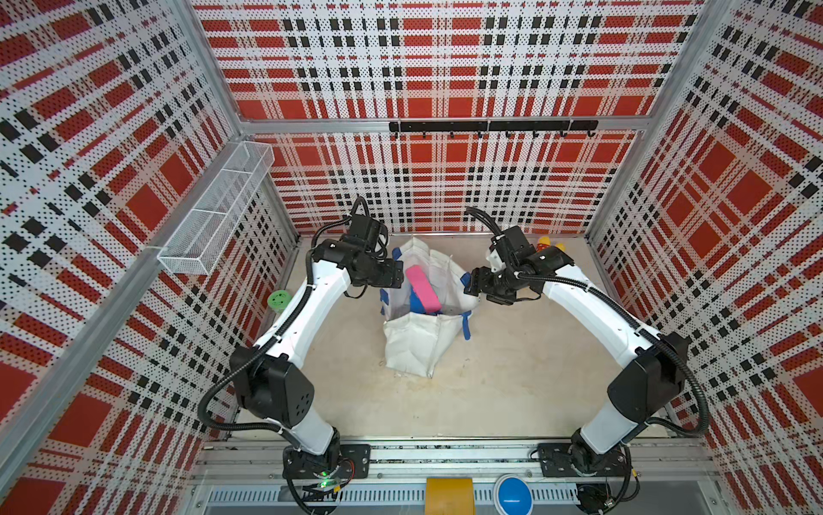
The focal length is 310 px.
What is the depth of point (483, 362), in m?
0.913
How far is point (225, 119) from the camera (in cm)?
87.7
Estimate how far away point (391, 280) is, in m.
0.722
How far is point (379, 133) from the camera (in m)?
0.957
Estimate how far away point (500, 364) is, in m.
0.908
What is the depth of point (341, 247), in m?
0.566
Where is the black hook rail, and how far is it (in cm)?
(503, 128), 90.9 cm
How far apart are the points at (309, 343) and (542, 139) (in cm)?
88.4
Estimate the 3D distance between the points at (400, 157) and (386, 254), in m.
0.438
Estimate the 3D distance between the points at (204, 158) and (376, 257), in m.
0.523
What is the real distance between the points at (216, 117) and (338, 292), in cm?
67.7
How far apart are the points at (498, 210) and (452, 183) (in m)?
0.227
